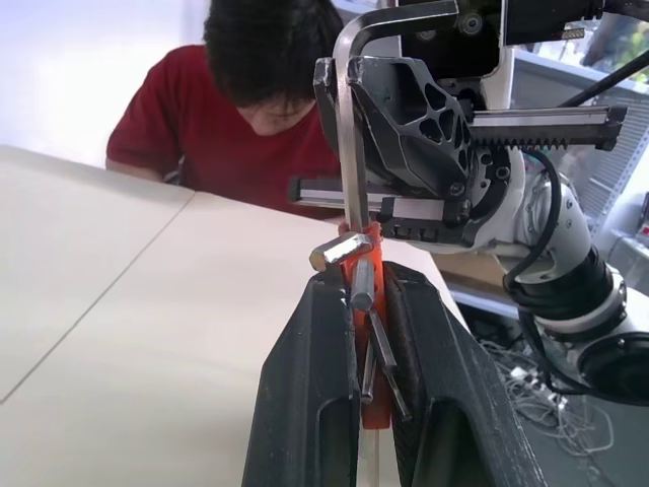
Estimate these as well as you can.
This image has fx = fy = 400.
What's the depth of the loose hex key @ (349, 122) in this frame? Use metres. Round it. Answer in JSON.
Answer: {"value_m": 0.09}
What's the camera's distance to the spot at pixel (625, 385)? Use metres. Round it. Answer in JSON.
Answer: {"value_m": 0.26}
Distance between the loose hex key @ (349, 122) and the hex key holder @ (376, 278) please
Use metres. Round it. Answer in JSON.
Answer: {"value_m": 0.03}
Compared with the spot at pixel (298, 37), is the hex key holder @ (376, 278) closer to the camera? Answer in JSON.
Answer: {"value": true}
